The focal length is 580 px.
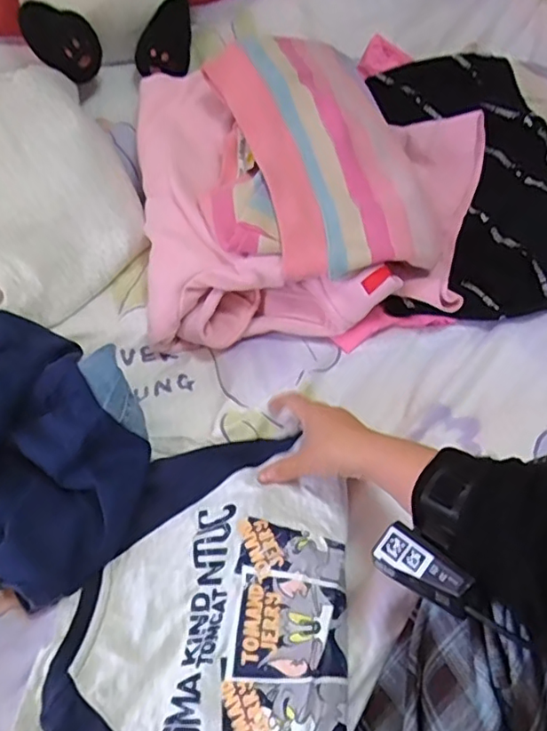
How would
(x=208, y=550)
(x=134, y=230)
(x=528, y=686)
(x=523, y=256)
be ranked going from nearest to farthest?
(x=528, y=686) < (x=208, y=550) < (x=523, y=256) < (x=134, y=230)

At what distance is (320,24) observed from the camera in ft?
2.962

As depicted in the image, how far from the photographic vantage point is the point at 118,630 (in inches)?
19.02

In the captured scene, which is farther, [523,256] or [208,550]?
[523,256]

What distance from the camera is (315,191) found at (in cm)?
64.0

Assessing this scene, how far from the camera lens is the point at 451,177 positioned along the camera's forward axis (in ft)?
2.312

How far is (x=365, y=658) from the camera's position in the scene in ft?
1.508

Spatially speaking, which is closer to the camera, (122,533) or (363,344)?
(122,533)

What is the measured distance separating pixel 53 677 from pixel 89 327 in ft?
1.240

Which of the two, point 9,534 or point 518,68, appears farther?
point 518,68

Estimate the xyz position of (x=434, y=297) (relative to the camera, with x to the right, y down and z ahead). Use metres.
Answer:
(0.171, -0.072, 0.620)

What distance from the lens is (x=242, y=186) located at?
2.159 feet

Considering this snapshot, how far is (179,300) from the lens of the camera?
630 millimetres

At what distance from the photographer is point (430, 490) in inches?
16.01

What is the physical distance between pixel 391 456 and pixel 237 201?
34.2cm

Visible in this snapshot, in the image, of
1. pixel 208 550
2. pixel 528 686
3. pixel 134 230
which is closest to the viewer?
pixel 528 686

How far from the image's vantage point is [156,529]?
0.542 metres

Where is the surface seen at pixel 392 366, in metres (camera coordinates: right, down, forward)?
(0.131, 0.001, 0.644)

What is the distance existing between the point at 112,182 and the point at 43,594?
495 mm

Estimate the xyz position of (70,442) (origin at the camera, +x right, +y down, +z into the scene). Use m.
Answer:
(-0.193, 0.073, 0.555)

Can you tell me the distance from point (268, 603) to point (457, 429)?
0.840 feet

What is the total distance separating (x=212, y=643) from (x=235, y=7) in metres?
0.881

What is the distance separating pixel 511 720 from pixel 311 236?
444 millimetres
